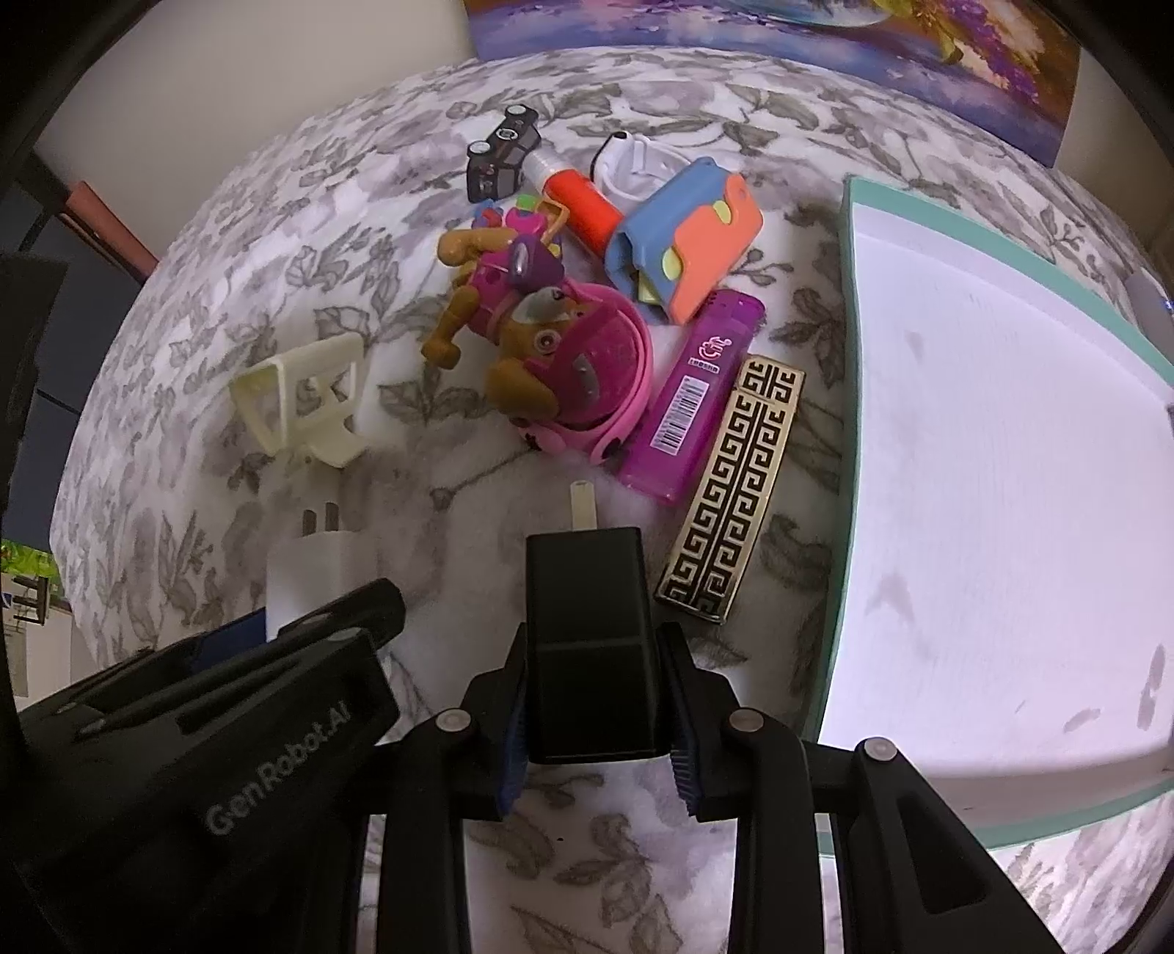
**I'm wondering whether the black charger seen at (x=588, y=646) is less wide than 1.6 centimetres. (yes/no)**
No.

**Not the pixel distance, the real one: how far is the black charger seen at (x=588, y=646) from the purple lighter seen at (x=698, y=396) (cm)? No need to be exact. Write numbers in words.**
Eight centimetres.

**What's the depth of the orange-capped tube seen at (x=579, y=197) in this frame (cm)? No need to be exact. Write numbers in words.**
Fourteen centimetres.

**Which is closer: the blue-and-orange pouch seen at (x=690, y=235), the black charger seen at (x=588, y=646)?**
The black charger.

